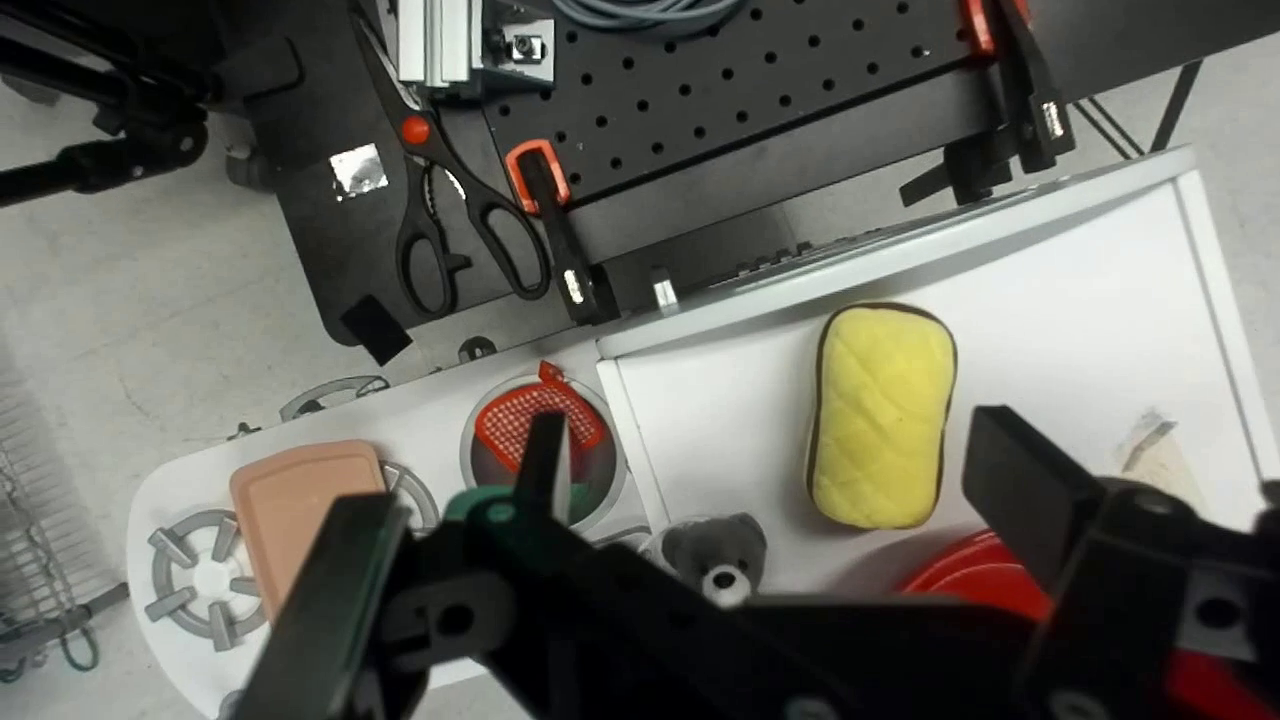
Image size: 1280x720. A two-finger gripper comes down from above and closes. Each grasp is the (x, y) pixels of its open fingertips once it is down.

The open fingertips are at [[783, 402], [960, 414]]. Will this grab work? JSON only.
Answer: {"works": true}

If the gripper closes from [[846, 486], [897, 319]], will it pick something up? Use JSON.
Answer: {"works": false, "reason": "too_narrow"}

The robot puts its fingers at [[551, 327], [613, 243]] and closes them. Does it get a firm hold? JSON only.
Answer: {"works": true}

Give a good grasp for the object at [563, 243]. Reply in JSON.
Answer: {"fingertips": [[535, 244], [587, 218]]}

